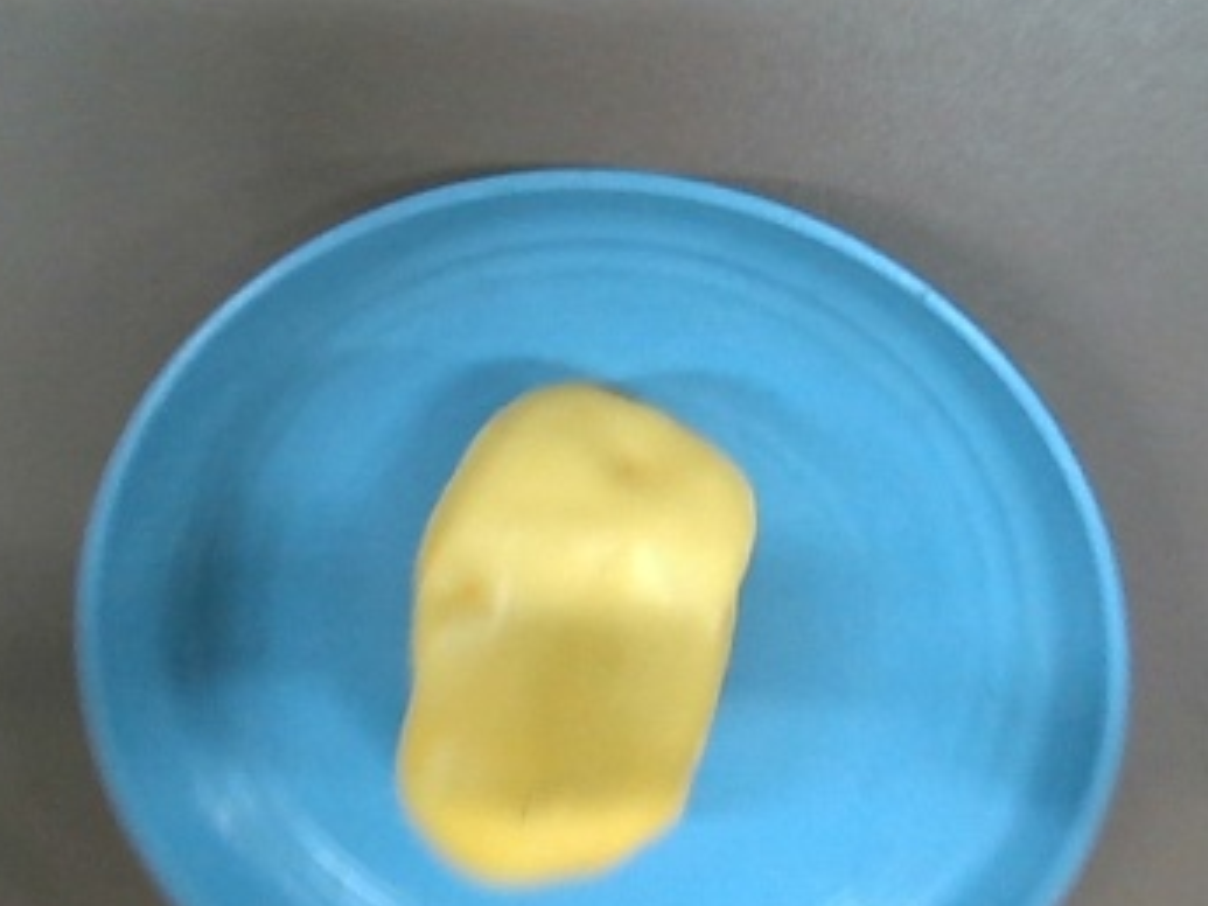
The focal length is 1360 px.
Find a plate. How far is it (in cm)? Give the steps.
Location: (887, 830)
Opposite edges: (78, 647), (1125, 647)
Apparent size = 1125 − 78 = 1047 px
Actual size ≈ 20.5 cm
Distance = focal length × actual size / apparent size = 1360 × 20.5 / 1047 = 26.6 cm
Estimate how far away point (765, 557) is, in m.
0.270
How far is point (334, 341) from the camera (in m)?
0.257
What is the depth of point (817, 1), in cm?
23.7
